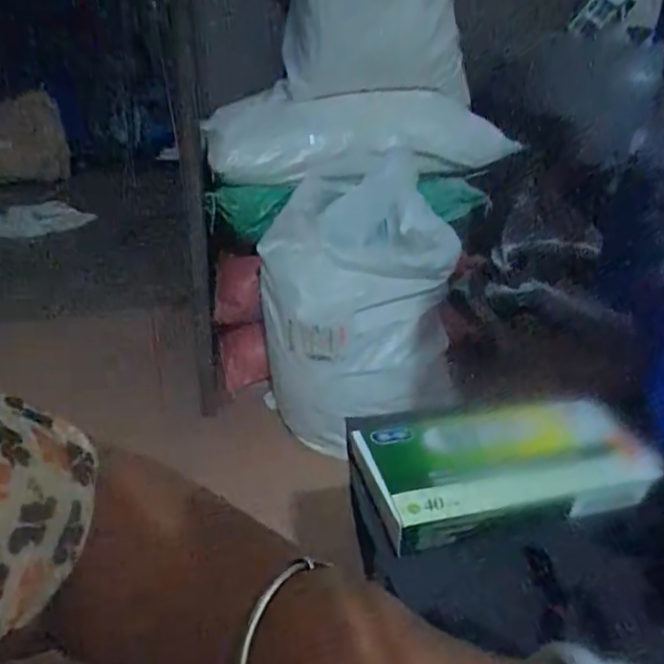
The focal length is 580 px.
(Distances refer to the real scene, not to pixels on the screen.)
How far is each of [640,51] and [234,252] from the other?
110.1 centimetres

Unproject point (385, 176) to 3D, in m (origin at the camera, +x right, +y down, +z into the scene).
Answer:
(0.106, -0.311, 1.164)

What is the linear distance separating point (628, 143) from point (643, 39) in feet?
0.835

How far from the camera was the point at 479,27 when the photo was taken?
1.325 metres

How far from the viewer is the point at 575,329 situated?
165.1 cm

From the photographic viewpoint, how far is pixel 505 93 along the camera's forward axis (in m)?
1.385

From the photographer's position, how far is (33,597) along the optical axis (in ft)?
0.733

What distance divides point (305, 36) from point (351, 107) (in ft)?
0.519

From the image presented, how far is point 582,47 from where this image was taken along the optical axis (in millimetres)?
1451

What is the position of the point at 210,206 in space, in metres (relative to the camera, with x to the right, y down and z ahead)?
(-0.235, -0.245, 1.132)

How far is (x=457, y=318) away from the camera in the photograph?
162.8 cm

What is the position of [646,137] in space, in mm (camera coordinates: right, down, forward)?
(759, -470, 1406)

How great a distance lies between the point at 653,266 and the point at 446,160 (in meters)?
0.699

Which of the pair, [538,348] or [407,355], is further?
[538,348]

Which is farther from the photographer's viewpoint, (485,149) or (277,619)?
(485,149)

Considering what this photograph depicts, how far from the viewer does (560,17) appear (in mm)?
1397

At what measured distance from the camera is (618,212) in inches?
58.75

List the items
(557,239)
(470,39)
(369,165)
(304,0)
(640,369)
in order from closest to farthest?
(304,0)
(369,165)
(470,39)
(557,239)
(640,369)

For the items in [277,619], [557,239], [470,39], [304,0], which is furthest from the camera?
[557,239]

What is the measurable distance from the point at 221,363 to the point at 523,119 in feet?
3.024

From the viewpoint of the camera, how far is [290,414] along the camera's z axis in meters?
1.151

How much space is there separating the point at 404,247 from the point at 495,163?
1.508 ft
